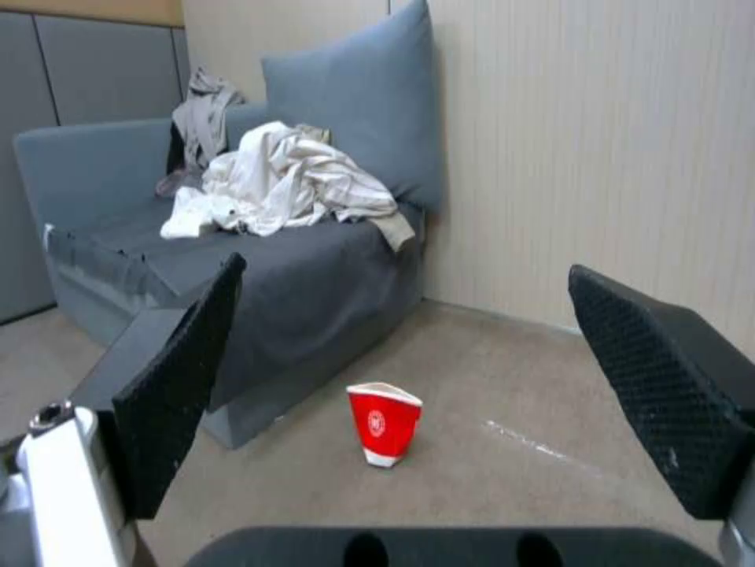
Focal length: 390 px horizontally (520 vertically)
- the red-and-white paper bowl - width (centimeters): 13.0
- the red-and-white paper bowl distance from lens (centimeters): 71.1
